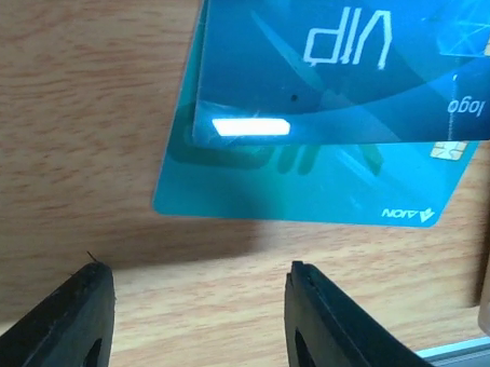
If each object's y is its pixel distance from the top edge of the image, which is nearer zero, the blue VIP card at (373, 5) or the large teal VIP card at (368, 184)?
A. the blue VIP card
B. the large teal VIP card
A. the blue VIP card

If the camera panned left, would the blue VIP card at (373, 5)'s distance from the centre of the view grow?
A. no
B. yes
B. yes

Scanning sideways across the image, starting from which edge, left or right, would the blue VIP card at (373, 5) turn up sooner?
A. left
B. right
B. right

